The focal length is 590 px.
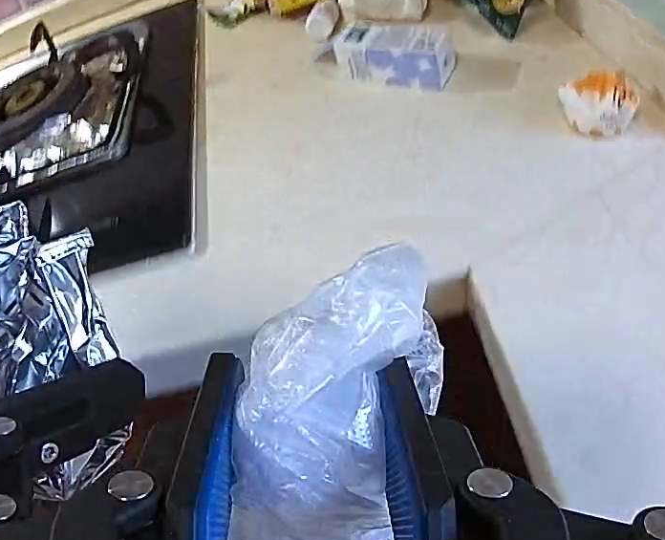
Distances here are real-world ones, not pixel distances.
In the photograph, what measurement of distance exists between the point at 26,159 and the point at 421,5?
364 millimetres

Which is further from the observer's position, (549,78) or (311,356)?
(549,78)

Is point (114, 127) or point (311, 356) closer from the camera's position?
point (311, 356)

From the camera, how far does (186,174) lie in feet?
1.291

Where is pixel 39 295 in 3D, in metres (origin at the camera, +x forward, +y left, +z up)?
(0.154, 0.083, -0.008)

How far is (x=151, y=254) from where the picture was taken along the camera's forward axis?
0.350 meters

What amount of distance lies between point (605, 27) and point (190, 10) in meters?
0.430

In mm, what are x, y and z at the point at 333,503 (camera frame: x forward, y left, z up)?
(100, -1, -42)

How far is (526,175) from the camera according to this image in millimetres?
334

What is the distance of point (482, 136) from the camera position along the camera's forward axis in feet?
1.194

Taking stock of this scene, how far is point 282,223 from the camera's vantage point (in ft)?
1.154

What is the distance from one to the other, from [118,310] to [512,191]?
0.241 meters

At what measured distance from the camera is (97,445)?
0.139 meters

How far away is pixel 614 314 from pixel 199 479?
0.799 feet

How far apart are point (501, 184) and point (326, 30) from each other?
24.4 centimetres

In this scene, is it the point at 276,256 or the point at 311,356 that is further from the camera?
the point at 276,256

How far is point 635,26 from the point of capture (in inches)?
14.02

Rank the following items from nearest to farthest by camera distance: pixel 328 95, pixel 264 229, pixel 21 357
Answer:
pixel 21 357 → pixel 264 229 → pixel 328 95

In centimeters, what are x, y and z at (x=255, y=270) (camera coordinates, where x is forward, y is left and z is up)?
(33.2, 4.3, 0.0)

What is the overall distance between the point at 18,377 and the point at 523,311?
0.224m

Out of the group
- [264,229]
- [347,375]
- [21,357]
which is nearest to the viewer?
[347,375]

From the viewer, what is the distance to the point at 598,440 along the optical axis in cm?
22.8

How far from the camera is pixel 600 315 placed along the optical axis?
266 mm
